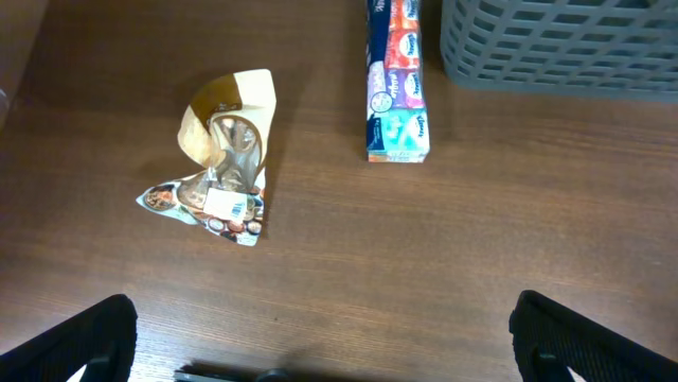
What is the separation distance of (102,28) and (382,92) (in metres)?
0.468

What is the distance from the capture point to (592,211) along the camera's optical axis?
41.9 centimetres

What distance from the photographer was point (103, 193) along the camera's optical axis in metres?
0.472

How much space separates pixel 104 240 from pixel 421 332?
426mm

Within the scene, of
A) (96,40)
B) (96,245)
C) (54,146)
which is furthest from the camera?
(96,40)

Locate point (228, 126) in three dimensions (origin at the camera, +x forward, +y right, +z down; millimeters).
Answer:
(428, -139, -81)

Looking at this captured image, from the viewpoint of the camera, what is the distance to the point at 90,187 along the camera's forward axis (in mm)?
476

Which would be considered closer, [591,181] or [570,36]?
[570,36]

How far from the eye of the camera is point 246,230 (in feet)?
1.416

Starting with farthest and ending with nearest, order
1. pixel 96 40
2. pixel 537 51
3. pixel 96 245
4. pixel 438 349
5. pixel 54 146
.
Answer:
pixel 96 40
pixel 54 146
pixel 96 245
pixel 438 349
pixel 537 51

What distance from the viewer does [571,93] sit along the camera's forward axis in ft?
1.468

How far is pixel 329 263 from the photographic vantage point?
0.428m

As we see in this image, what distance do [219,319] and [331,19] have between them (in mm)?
443

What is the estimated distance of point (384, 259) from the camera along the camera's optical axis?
424 millimetres

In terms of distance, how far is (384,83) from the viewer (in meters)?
0.414

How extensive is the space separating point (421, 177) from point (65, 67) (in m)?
0.563

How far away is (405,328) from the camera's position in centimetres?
40.4

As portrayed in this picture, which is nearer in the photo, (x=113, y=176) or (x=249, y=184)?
(x=249, y=184)

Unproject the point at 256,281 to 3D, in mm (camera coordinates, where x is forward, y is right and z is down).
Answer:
(429, -104, 112)

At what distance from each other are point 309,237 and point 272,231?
4.9cm

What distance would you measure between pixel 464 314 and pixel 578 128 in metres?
0.282

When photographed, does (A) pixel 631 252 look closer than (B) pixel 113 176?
Yes

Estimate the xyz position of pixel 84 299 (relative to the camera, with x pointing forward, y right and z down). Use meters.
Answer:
(0.440, -0.331, 0.140)
